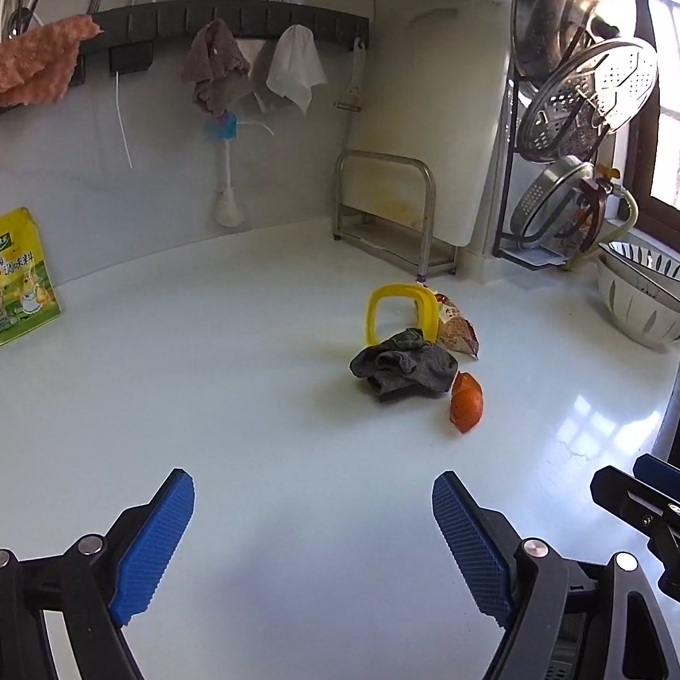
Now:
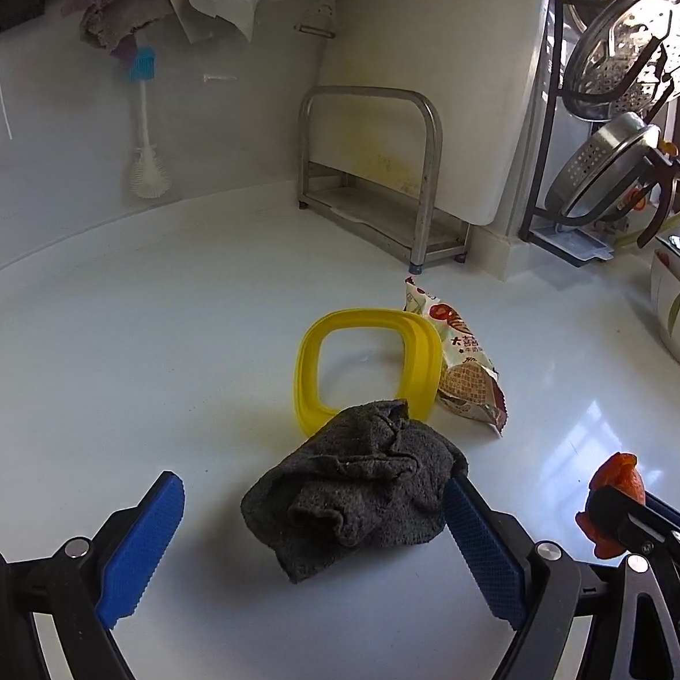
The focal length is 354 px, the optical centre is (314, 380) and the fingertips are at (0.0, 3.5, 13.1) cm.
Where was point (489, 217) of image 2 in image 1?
[467, 240]
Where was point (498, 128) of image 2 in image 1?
[471, 178]
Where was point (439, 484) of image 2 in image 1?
[442, 365]
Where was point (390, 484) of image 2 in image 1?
[419, 352]
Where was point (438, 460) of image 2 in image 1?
[441, 354]
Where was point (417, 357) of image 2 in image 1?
[425, 312]
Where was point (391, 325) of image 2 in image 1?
[410, 295]
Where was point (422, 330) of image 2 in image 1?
[428, 298]
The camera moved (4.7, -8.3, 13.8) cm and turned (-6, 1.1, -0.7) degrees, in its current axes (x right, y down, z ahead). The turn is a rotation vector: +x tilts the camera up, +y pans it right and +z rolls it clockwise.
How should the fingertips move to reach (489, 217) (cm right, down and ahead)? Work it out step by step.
Match in image 1: (467, 240)
Lens distortion: noticeable, but triangulation still works here
With the camera's turn undone = (467, 240) rotated by (6, -1.1, 0.7) degrees = (468, 198)
Disparity in x = 468 - 489 = -21 px
Pixels from centre = 468 - 314 = 154 px
Depth = (focal length * move right - pixels from centre * move ahead) / disparity = (354 * 4.7 - 154 * 13.8) / (-21) = (1663.8 - 2125.2) / (-21) = -461.4 / (-21) = 22.0 cm
Right of the camera: about 13.1 cm
Down from the camera: about -12.1 cm
From the fingertips = (right, down, depth) - fingertips = (13.1, -12.1, 22.0) - (0.0, 3.5, 13.1) = (13.1, -15.6, 8.9) cm
Would closing now pinch that exact spot? no
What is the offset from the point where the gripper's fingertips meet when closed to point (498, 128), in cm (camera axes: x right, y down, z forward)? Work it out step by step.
Match in image 1: (471, 178)
Lens distortion: too large to triangulate
Depth: about 18.5 cm
Right of the camera: about 13.6 cm
Down from the camera: about -18.6 cm
From the fingertips = (right, down, depth) - fingertips = (13.6, -18.6, 18.5) - (0.0, 3.5, 13.1) = (13.6, -22.1, 5.4) cm
Would closing now pinch that exact spot? no
